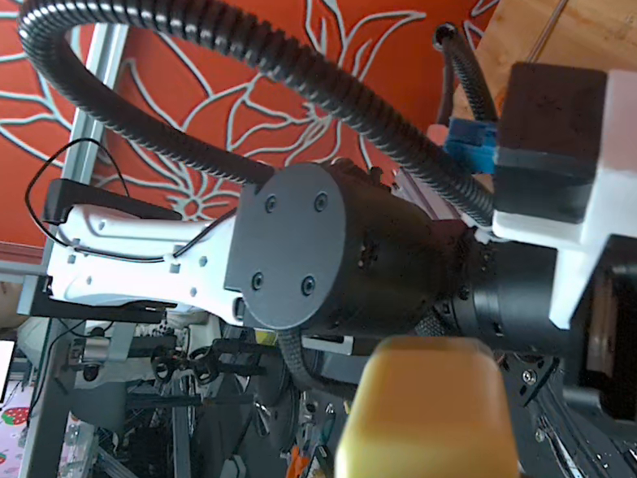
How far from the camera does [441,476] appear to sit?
76 mm

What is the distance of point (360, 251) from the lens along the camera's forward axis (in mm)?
197

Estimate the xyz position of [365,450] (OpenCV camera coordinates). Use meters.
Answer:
(0.007, 0.027, 0.078)

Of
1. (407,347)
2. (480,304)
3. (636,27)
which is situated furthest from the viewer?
(636,27)

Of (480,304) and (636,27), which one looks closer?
(480,304)

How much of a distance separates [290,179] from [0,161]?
62.0 centimetres

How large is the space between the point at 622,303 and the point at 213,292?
248 millimetres

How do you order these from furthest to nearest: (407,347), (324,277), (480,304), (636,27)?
(636,27), (480,304), (324,277), (407,347)

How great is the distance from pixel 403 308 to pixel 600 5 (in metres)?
0.47

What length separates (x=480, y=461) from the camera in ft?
0.24

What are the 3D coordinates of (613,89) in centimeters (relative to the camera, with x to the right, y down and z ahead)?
(8.6, -4.0, 14.3)

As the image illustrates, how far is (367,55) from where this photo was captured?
2.416ft

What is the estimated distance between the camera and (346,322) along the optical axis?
0.21m

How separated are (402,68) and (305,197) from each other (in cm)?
59.7

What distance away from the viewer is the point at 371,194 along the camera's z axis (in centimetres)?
20.6

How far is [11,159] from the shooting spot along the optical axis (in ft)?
2.39

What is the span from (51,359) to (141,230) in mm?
669

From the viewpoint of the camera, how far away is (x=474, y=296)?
221 mm

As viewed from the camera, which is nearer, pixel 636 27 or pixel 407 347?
pixel 407 347

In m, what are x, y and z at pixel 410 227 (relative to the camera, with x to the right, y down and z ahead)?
(0.038, -0.005, 0.215)

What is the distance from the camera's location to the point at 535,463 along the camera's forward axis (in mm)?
510
